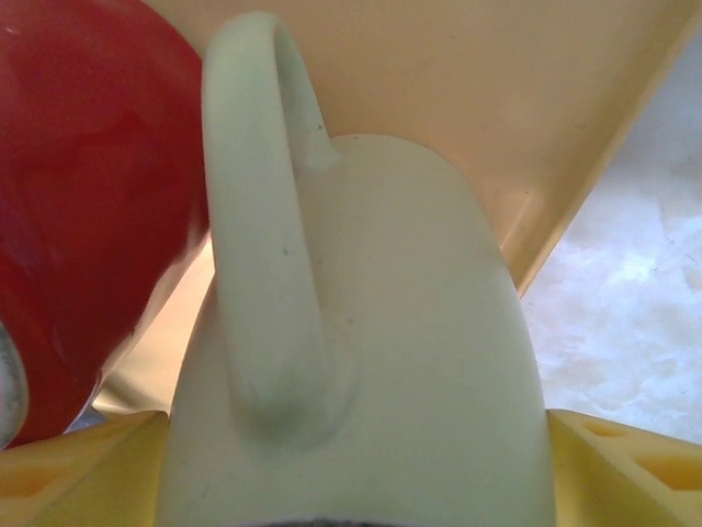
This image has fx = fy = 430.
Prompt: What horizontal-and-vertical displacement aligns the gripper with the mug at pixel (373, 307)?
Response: I'd say 0.3 cm to the right and 3.9 cm up.

